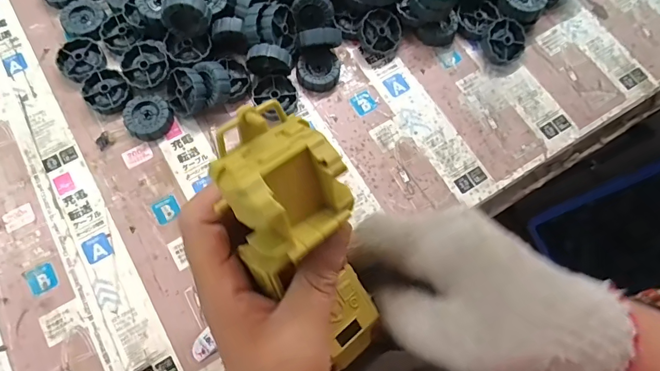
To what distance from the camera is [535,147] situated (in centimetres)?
37.0

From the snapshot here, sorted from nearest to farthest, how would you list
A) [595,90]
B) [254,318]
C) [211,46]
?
[254,318] < [211,46] < [595,90]

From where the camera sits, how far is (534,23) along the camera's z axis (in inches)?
15.52

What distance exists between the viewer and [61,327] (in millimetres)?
299

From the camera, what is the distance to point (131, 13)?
14.02 inches

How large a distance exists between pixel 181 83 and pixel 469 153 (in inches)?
9.94

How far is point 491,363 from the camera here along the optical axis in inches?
8.26

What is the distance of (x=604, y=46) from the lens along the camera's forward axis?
1.317ft

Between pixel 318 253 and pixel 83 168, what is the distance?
0.239 meters

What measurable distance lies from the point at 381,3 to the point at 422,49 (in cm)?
5.8

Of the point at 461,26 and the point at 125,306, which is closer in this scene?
the point at 125,306

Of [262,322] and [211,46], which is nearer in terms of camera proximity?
[262,322]

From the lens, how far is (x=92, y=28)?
1.165ft

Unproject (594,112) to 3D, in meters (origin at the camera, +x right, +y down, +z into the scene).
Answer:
(0.236, -0.066, 0.383)

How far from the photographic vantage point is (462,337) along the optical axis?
0.211m

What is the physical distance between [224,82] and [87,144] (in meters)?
0.129

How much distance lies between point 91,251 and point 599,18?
19.78 inches

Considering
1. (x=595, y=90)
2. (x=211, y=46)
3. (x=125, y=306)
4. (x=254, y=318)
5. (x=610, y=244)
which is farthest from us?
(x=610, y=244)

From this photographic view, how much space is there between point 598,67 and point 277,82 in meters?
0.296

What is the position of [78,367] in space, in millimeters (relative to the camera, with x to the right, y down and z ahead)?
(-183, 132, 294)

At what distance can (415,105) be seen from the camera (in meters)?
0.374

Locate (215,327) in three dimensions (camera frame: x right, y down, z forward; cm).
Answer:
(-5.9, 7.3, 21.3)
